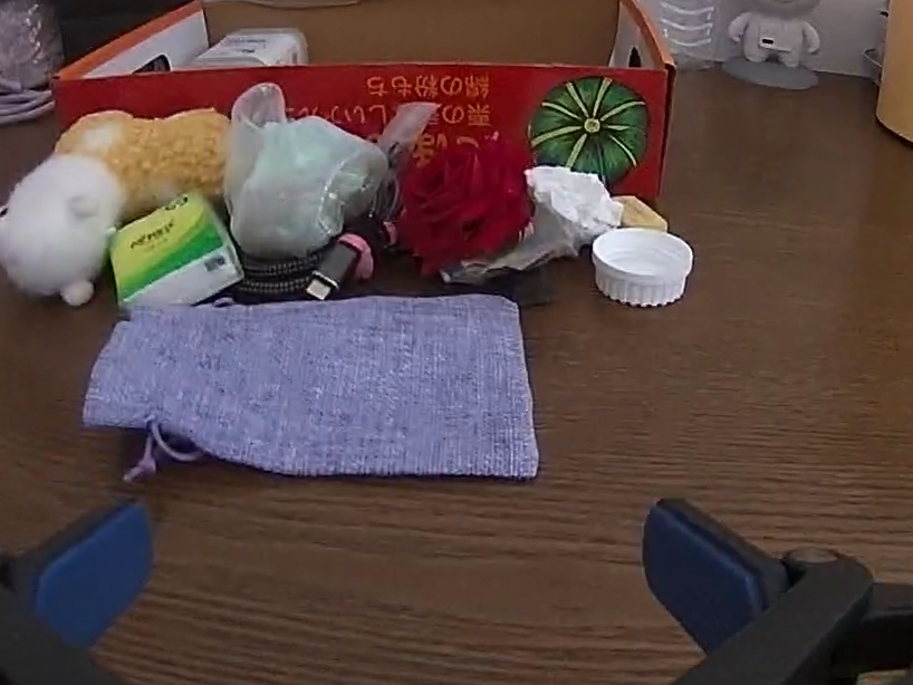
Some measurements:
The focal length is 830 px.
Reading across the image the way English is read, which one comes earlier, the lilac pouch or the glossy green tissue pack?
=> the glossy green tissue pack
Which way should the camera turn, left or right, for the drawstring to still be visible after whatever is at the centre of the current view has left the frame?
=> left
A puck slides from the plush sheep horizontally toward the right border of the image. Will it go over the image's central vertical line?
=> yes
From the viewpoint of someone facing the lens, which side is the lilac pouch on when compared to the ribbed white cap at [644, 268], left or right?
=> right
